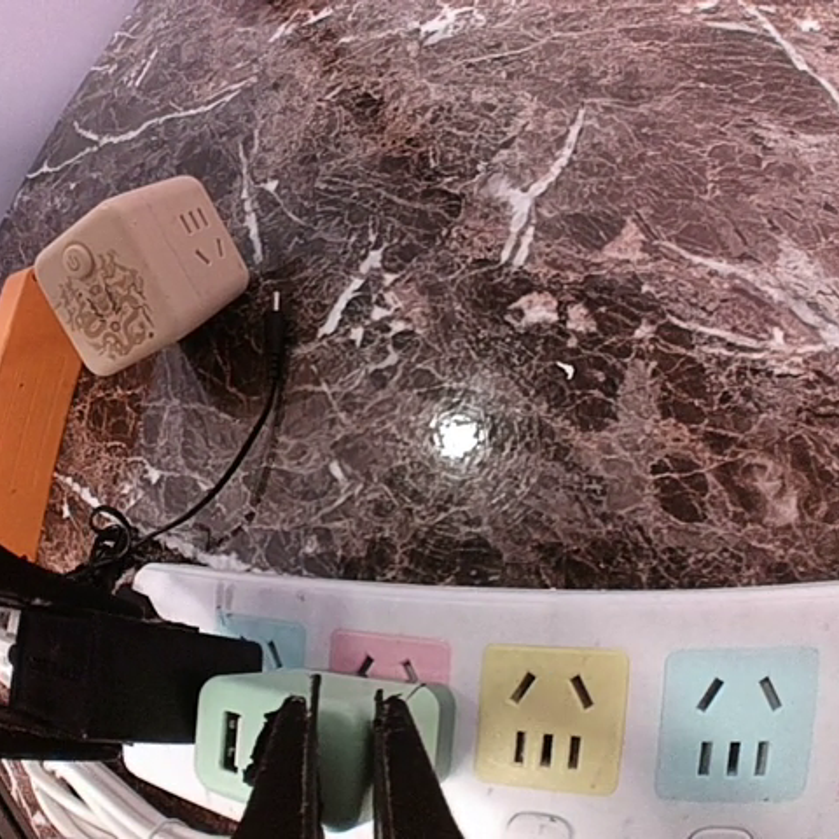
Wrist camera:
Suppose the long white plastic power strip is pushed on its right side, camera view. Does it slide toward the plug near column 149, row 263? yes
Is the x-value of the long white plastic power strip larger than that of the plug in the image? yes
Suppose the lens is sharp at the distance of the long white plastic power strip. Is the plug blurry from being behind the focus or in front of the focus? behind the focus
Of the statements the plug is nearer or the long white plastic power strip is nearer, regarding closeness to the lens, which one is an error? the plug is nearer
